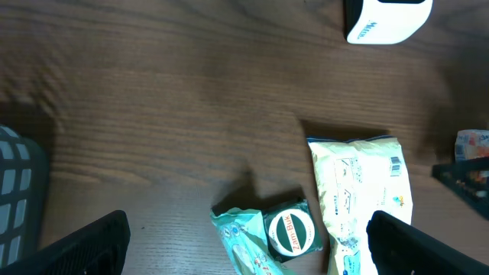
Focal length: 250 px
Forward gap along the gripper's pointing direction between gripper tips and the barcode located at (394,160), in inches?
That'd be 7.2 inches.
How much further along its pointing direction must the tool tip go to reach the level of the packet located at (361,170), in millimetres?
Roughly 161 millimetres ahead of the tips.
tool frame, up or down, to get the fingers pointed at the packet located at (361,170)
It's down in the gripper's frame.
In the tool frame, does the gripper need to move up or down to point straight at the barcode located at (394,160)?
Move down.
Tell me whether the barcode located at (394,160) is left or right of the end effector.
I'd say right.
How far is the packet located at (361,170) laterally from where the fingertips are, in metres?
Close to 0.128 metres to the right.
